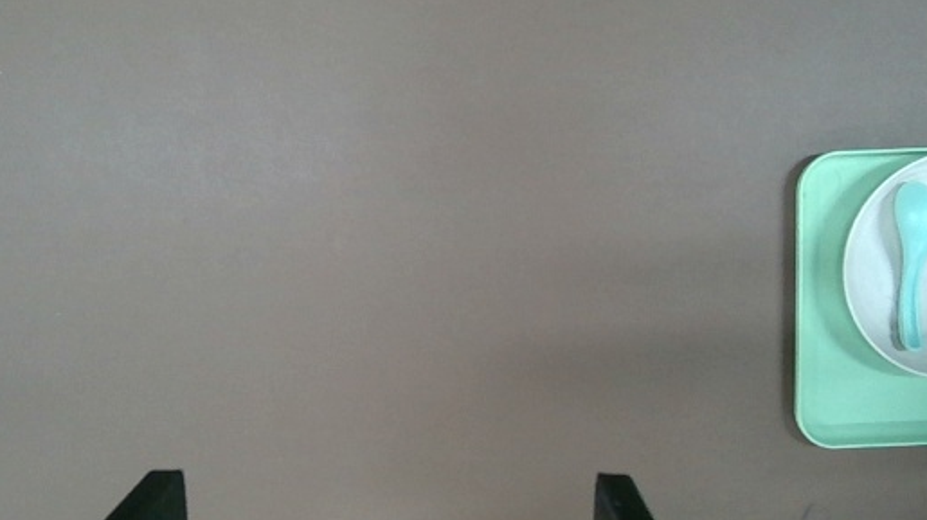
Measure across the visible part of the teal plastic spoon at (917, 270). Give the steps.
Real size ~ 14.5 cm
Edges: (917, 182), (917, 349)
Size in the image = 349 - 182 = 167 px
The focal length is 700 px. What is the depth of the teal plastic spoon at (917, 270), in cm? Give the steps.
Distance from the camera = focal length * real size / size in the image = 700 * 14.5 / 167 = 60.8 cm
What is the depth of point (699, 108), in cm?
59.6
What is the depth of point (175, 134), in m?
0.60
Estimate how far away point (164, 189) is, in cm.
60.6
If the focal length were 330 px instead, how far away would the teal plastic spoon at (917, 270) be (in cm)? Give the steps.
Distance from the camera = focal length * real size / size in the image = 330 * 14.5 / 167 = 28.7 cm
